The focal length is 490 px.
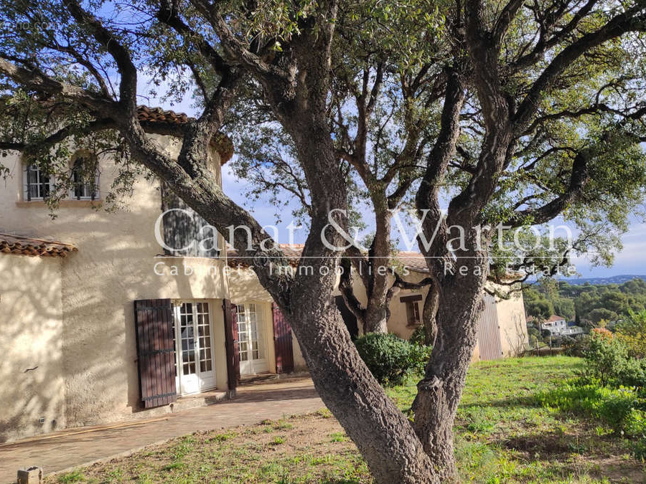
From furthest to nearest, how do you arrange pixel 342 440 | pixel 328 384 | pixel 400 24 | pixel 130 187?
pixel 130 187 > pixel 342 440 > pixel 400 24 > pixel 328 384

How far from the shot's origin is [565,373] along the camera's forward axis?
34.9 feet

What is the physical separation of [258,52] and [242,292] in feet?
28.9

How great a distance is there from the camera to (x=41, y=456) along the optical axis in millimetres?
7077

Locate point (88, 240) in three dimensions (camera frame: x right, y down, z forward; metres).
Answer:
(-4.35, -0.03, 9.63)

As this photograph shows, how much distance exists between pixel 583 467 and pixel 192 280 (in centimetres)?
823

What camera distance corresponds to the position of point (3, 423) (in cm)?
837

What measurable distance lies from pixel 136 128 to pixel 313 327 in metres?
2.72

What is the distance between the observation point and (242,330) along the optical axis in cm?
1399

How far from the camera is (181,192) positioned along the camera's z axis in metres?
4.75

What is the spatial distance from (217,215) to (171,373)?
21.0 ft

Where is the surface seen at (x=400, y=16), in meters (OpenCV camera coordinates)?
(0.78, -2.25, 4.87)

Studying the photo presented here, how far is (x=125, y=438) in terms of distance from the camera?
784cm

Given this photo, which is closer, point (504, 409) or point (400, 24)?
point (400, 24)

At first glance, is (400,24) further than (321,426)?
No

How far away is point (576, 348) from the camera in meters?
16.0

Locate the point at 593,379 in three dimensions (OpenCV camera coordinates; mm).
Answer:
(4437, 2266, 7744)

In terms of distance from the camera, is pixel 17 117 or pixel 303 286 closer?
pixel 303 286

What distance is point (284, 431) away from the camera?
283 inches

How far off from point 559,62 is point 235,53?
3597 millimetres

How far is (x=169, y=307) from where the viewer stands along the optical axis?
33.5ft

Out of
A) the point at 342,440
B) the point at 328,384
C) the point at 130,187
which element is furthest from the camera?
the point at 130,187

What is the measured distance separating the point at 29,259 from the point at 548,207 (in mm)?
8471
